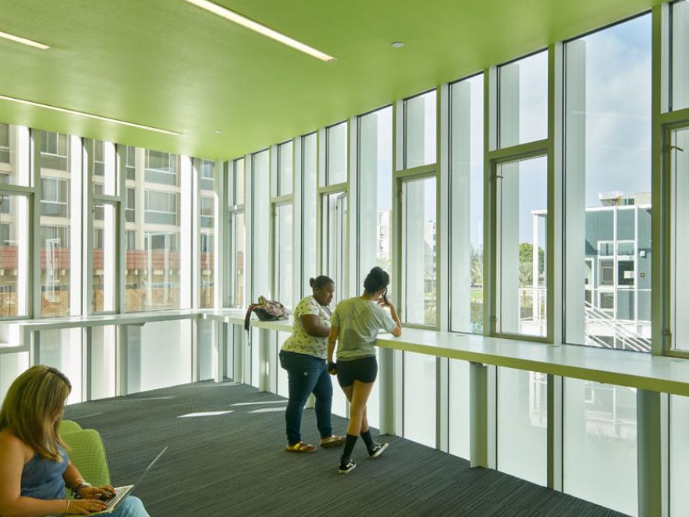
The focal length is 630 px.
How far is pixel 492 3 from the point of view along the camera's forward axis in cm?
379

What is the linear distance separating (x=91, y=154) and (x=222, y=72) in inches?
148

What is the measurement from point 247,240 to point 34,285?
2711 millimetres

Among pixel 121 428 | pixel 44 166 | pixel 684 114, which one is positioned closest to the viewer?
pixel 684 114

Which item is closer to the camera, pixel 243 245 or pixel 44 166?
pixel 44 166

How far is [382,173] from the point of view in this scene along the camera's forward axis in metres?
6.55

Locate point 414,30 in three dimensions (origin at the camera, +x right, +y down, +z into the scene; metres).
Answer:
(0.49, -1.57, 4.26)

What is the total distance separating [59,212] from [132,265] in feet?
3.80

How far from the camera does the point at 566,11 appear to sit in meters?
3.88

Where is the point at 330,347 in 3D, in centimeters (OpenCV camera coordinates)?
(-9, 71, 513)

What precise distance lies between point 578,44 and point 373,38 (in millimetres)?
1503

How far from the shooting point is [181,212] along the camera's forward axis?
9418 millimetres

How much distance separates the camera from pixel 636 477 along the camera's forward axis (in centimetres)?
389

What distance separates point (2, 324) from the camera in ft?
24.3

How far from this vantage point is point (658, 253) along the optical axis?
3.90 m

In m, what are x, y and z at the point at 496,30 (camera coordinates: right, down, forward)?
(1.06, -1.58, 4.25)

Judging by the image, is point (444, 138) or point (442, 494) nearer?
point (442, 494)

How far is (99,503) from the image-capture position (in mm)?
2572

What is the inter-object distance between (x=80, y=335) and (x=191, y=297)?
5.67 ft

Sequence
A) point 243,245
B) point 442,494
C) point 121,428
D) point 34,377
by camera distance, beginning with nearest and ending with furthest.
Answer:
point 34,377 → point 442,494 → point 121,428 → point 243,245

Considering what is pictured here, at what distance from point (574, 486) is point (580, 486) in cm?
5

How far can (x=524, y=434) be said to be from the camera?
4.76 metres

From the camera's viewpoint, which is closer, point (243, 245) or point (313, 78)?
point (313, 78)
